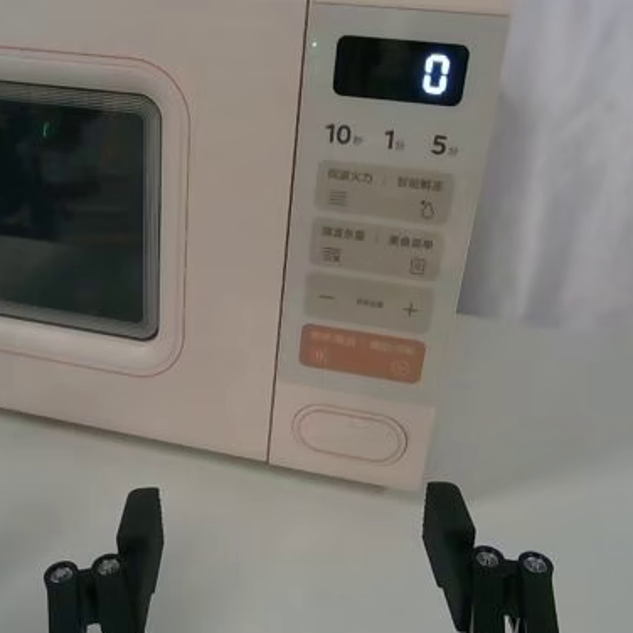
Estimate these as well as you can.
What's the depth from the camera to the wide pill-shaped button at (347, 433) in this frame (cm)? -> 33.9 cm
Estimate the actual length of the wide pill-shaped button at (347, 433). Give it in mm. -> 59 mm
